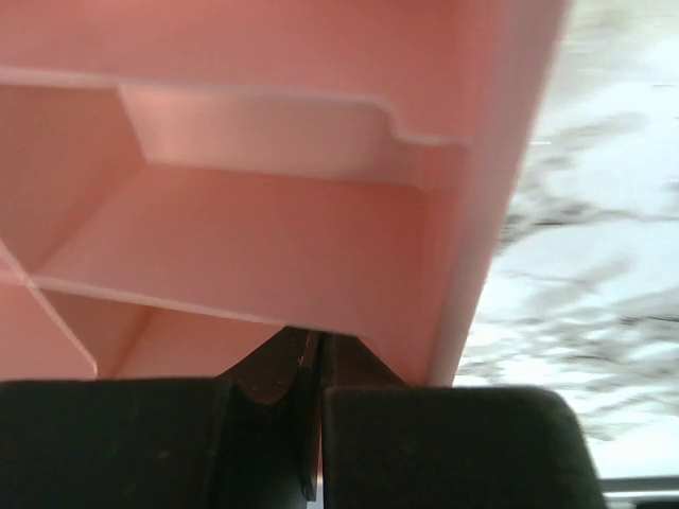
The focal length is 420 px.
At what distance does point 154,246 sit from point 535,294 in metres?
0.147

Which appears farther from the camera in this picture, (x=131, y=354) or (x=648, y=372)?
(x=648, y=372)

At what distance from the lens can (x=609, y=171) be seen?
130 mm

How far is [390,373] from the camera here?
0.081 metres

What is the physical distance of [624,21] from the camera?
103 millimetres

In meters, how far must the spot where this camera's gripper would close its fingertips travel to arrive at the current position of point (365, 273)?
0.038

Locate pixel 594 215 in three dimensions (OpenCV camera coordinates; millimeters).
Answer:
(87, -15, 142)

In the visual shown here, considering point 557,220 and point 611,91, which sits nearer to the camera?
point 611,91

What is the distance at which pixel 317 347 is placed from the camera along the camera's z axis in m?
0.097

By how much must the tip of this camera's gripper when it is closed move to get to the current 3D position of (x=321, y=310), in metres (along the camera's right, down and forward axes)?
(0.001, -0.006, -0.041)

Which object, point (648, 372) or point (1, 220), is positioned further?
point (648, 372)

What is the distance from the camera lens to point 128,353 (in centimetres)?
15.7

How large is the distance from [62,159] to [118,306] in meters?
0.055

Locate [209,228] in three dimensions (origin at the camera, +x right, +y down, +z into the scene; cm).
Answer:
(-4.1, -1.0, 12.8)

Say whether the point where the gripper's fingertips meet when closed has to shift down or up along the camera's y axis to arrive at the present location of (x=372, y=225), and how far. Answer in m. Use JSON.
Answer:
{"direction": "up", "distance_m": 0.029}

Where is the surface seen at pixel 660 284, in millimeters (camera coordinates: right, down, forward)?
(121, 10, 156)

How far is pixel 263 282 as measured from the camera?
0.114 m

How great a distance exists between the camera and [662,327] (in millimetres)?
171

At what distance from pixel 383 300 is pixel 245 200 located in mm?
59

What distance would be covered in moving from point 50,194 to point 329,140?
84 mm

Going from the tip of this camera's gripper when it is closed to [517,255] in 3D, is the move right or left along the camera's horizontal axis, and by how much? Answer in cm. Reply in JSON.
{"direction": "right", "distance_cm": 7.4}

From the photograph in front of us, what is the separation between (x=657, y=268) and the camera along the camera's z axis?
0.498 ft

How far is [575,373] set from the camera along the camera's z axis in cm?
20.5

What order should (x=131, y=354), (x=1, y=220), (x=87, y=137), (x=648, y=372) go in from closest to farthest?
(x=1, y=220) → (x=87, y=137) → (x=131, y=354) → (x=648, y=372)

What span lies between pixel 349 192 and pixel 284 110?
3.4 cm

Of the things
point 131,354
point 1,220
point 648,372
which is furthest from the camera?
point 648,372

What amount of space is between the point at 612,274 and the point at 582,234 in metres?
0.024
